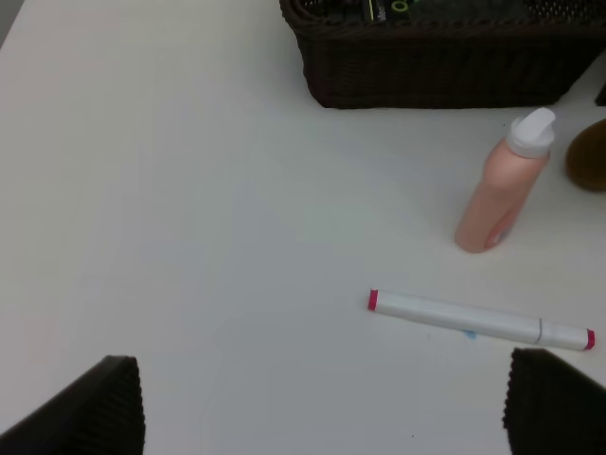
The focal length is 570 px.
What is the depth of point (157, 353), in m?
0.389
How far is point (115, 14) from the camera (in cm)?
59.6
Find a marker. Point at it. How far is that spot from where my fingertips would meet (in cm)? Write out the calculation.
Where the fingertips would meet: at (323, 370), depth: about 12.4 cm
Marker: at (478, 319), depth: about 40.8 cm
Forward = object depth - fingertip depth = 40.8 - 12.4 = 28.4 cm
Right of the fingertips: about 11.7 cm
Down from the fingertips: about 3.3 cm
Total distance = sqrt(forward^2 + right^2 + down^2) = sqrt(28.4^2 + 11.7^2 + 3.3^2) = 30.9 cm
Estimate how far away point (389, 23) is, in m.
0.438
